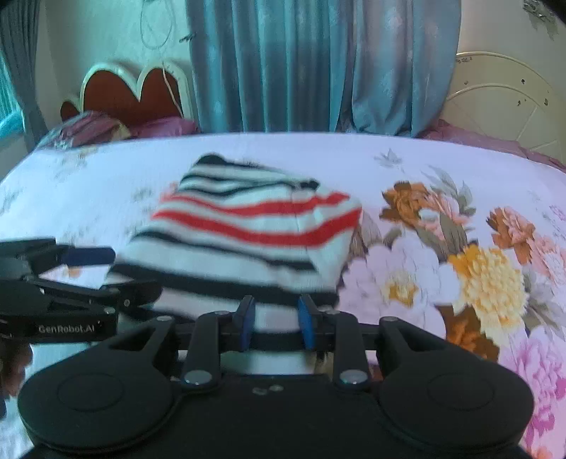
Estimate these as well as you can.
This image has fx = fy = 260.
the red scalloped headboard at (134, 92) vs the bed at (248, 155) depth delta - 98.7 centimetres
the spot at pixel (179, 39) vs the spot at pixel (397, 327) depth delta - 111.1 centimetres
the spot at pixel (405, 237) vs the spot at pixel (67, 351) depth delta - 9.8 centimetres
